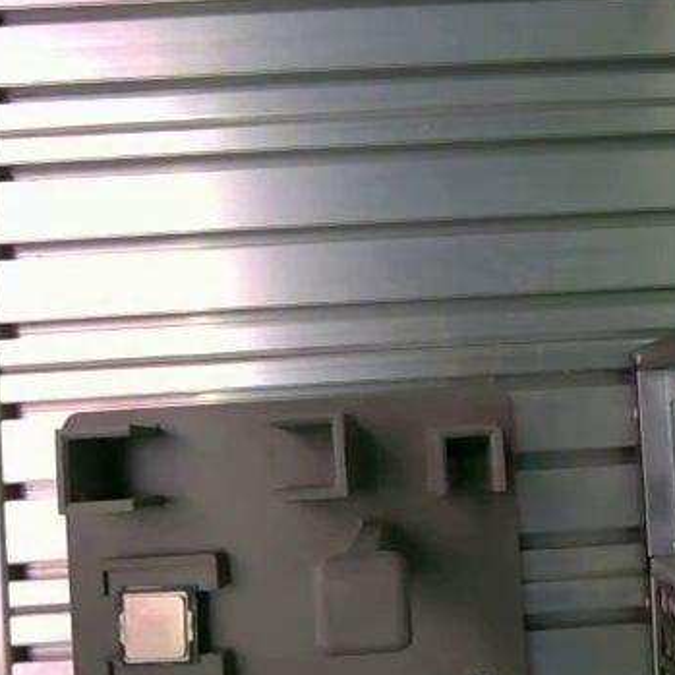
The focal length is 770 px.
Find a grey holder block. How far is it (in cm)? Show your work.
Position in the image: (467, 455)
Endpoints: (428, 462), (505, 457)
Size in pixels = sqrt((505 - 428)**2 + (462 - 457)**2) = 77 px
Real size ~ 3.4 cm
Depth = focal length * real size / size in pixels = 770 * 3.4 / 77 = 34.0 cm
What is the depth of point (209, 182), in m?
0.384
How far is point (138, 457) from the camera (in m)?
0.373
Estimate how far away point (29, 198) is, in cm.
38.2
